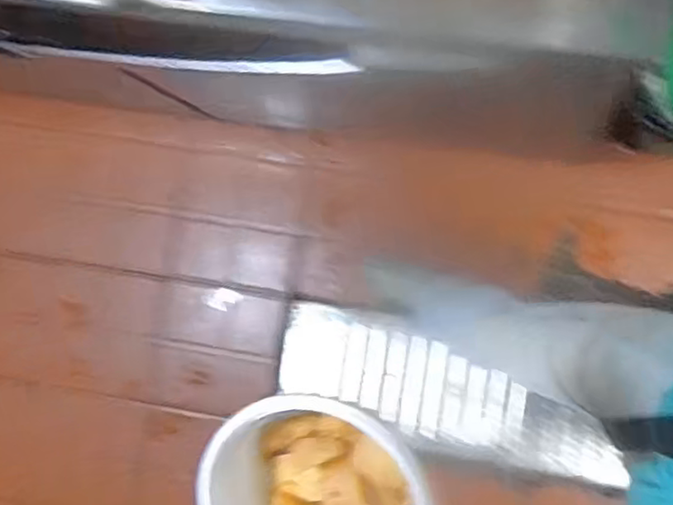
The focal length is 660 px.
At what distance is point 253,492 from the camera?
494 millimetres

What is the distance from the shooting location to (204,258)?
1.655m

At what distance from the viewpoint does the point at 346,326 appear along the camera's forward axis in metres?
1.557

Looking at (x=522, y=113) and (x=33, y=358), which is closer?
(x=522, y=113)

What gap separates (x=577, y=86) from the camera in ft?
4.796

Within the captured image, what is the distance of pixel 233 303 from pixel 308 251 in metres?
0.214

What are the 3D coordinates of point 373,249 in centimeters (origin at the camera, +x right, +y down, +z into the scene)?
(9.6, -0.7, 166.1)

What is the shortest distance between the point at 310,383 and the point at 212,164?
1.888 feet

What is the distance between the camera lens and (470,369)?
1442mm

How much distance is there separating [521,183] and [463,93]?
0.847 feet

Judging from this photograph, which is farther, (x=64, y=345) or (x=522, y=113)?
(x=64, y=345)

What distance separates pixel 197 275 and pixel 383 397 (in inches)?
21.21

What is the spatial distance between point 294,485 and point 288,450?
0.089 ft

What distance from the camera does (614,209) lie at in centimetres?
149.2

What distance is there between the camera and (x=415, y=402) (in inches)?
58.30

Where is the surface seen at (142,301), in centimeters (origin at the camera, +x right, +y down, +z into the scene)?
(-46.4, 12.4, 168.3)

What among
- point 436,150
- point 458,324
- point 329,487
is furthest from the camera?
point 436,150

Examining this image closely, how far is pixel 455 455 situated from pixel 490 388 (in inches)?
7.45

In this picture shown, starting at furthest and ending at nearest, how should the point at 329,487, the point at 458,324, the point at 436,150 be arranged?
the point at 436,150
the point at 458,324
the point at 329,487

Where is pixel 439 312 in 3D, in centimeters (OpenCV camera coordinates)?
(23.1, 13.5, 144.8)

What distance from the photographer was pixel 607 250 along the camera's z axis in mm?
1514

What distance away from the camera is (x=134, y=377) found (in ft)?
5.564
